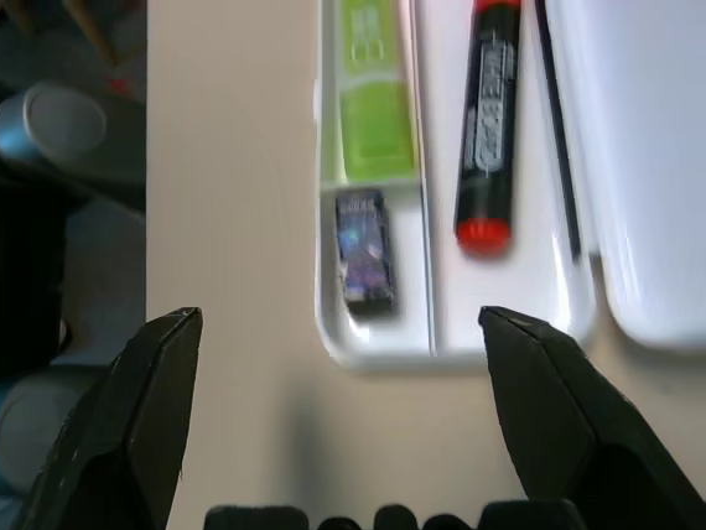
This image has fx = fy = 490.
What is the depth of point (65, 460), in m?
0.074
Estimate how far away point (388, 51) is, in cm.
17.8
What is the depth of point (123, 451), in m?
0.076
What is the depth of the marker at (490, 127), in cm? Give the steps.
True size: about 1.5 cm
Edges: (465, 126), (515, 128)
Apparent size = sqrt((515 - 465)^2 + (128 - 126)^2) = 50 px
Distance = focal length * true size / apparent size = 490 * 1.5 / 50 = 14.7 cm
